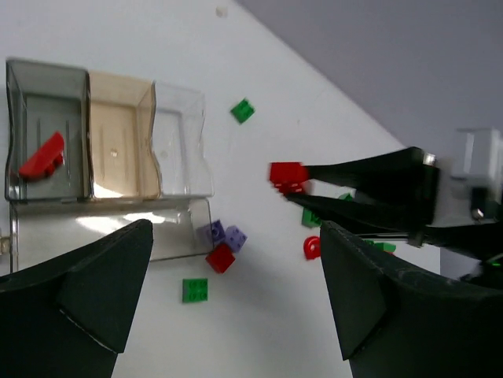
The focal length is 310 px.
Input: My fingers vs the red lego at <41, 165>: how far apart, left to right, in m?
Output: 0.230 m to the left.
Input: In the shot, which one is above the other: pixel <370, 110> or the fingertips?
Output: Pixel <370, 110>.
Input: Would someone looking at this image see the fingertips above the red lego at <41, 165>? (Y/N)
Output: N.
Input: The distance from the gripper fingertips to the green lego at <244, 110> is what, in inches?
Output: 17.4 in.
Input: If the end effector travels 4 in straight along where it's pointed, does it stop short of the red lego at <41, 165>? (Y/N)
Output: Y.
